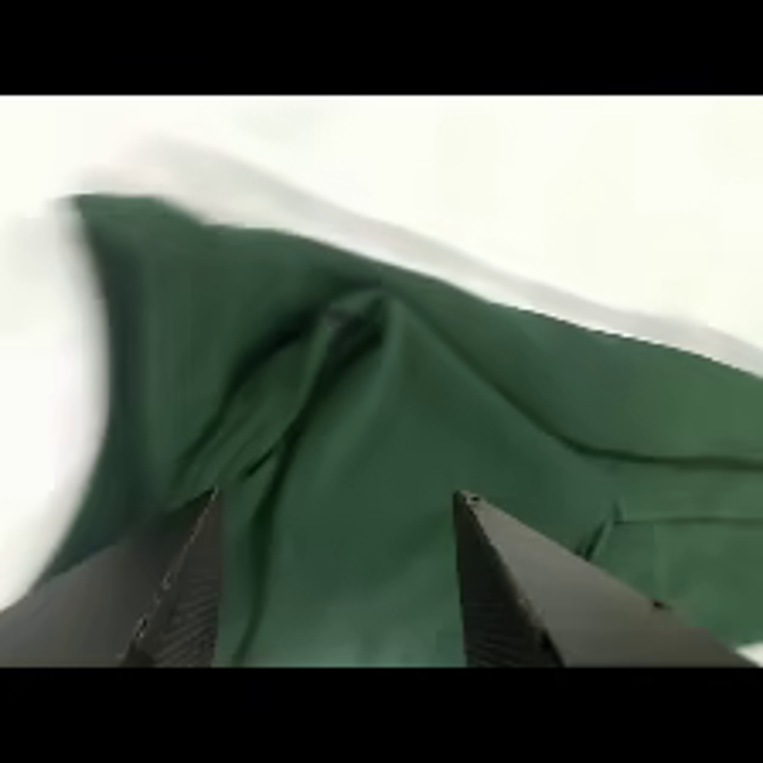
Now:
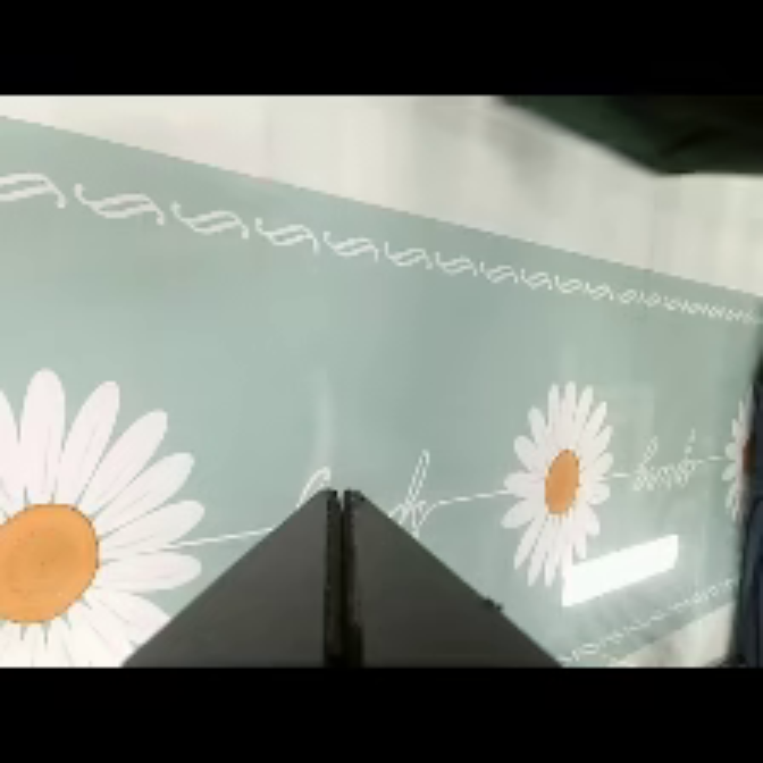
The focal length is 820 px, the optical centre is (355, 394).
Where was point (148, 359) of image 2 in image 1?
out of view
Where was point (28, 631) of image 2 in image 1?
out of view
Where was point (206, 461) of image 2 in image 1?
out of view
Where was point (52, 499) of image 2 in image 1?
out of view
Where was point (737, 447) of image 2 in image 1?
out of view
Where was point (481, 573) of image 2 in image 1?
out of view
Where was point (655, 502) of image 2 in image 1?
out of view
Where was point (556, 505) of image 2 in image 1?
out of view
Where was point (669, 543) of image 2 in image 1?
out of view
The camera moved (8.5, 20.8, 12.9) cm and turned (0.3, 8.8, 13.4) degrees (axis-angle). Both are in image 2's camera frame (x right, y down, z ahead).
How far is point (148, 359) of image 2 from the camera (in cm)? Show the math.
Same point in image 1: out of view, so can't triangulate
Depth by eye ≈ 27.2 cm
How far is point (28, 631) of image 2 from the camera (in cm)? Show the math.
Same point in image 1: out of view, so can't triangulate
Depth by eye ≈ 25.1 cm
